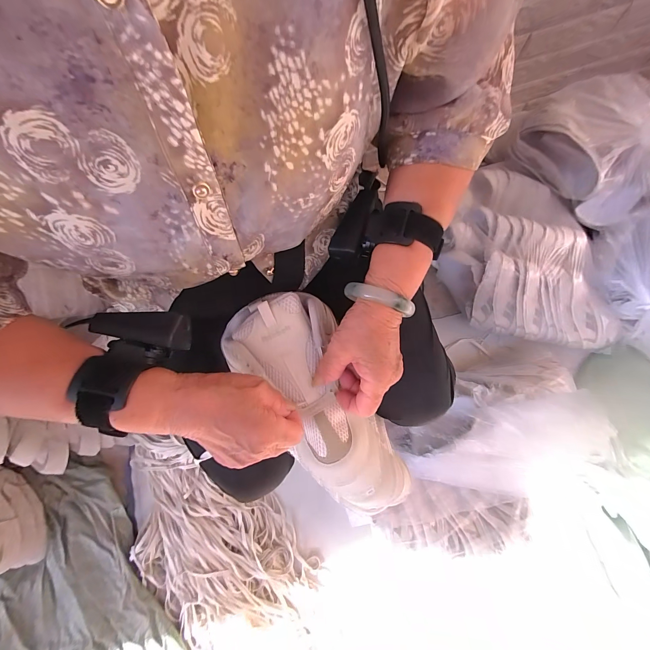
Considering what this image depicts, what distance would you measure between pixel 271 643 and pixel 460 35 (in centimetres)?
103.1

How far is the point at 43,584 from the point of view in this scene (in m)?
0.691

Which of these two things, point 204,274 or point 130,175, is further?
point 204,274

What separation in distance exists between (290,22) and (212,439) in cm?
25.7

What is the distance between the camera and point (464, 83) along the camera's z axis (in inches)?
8.11

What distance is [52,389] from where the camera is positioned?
19.3 cm

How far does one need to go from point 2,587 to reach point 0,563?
114mm

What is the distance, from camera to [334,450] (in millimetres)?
288

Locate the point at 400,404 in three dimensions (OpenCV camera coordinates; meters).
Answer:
(0.086, 0.091, 0.341)

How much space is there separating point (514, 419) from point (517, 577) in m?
0.462

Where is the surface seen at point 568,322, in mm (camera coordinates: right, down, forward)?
(534, -7, 653)

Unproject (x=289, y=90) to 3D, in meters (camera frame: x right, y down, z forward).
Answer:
(-0.018, -0.121, 0.153)

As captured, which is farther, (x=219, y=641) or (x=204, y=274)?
(x=219, y=641)

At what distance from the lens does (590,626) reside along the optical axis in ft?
2.189

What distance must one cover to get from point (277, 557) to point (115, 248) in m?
0.755

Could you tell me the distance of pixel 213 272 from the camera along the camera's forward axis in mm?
231

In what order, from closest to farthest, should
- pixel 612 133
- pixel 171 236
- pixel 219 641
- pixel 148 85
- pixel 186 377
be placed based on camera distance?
pixel 148 85
pixel 171 236
pixel 186 377
pixel 612 133
pixel 219 641

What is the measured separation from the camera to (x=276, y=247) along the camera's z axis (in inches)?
9.71

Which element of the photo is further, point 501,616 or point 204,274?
point 501,616

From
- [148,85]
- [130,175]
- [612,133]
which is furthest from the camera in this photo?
[612,133]

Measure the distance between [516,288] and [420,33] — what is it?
0.579 metres

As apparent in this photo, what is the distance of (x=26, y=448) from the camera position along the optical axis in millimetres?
585

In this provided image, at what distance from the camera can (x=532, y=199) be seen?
0.689 m
